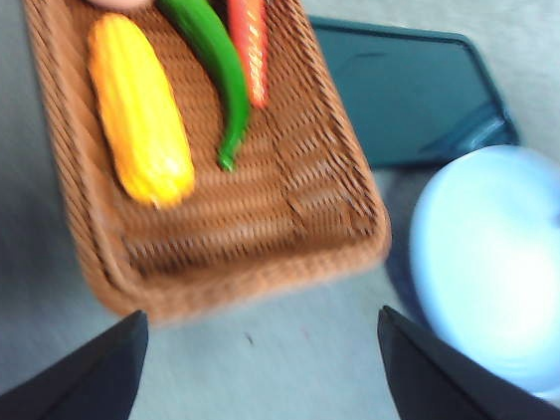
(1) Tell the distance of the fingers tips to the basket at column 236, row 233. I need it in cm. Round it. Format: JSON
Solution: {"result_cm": 20}
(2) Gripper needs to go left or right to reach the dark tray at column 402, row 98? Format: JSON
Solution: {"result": "right"}
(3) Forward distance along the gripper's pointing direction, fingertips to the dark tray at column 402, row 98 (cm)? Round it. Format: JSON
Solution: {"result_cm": 37}
